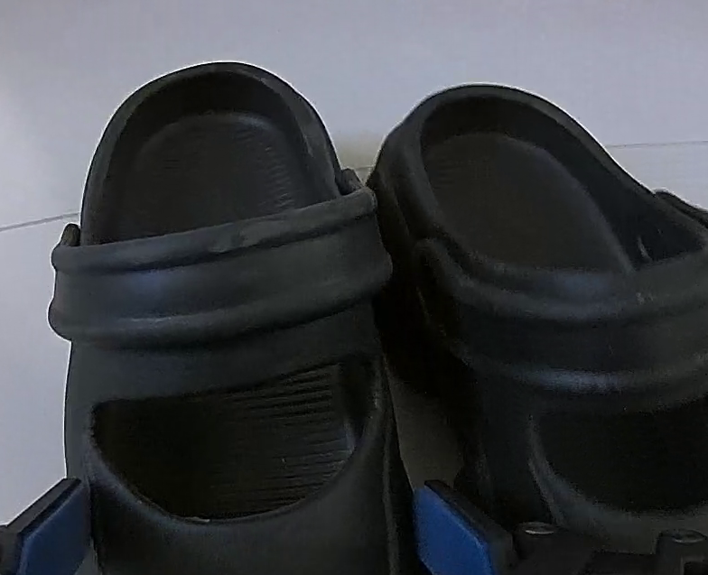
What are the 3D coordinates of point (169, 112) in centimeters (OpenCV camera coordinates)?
(-5.7, -5.6, 20.3)

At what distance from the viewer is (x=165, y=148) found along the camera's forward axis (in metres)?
0.201

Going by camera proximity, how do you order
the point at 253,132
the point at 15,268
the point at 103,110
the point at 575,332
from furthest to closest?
the point at 103,110 → the point at 15,268 → the point at 253,132 → the point at 575,332

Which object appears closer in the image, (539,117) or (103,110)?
(539,117)

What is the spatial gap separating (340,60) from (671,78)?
0.185 meters

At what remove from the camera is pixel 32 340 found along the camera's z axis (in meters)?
0.250

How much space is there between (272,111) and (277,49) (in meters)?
0.152

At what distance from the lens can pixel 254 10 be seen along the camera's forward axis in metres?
0.356

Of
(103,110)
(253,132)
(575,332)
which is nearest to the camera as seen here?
(575,332)

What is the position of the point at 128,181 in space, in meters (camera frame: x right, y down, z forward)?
(-0.067, -0.033, 0.193)

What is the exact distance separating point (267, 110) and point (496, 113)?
7.5 cm

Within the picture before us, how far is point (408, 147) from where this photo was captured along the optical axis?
19.4 centimetres

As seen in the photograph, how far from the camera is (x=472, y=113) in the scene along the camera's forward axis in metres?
0.215

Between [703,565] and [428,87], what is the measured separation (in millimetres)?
280

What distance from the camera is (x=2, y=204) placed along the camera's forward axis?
0.940 feet

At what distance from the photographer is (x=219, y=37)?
0.344 metres

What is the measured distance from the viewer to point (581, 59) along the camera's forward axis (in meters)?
0.338

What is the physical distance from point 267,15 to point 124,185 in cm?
20.4

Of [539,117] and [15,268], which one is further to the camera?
[15,268]

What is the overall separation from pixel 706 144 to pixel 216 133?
252 mm

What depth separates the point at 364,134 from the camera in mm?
306

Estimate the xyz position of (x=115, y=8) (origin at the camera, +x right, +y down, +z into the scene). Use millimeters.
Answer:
(-138, -171, 363)
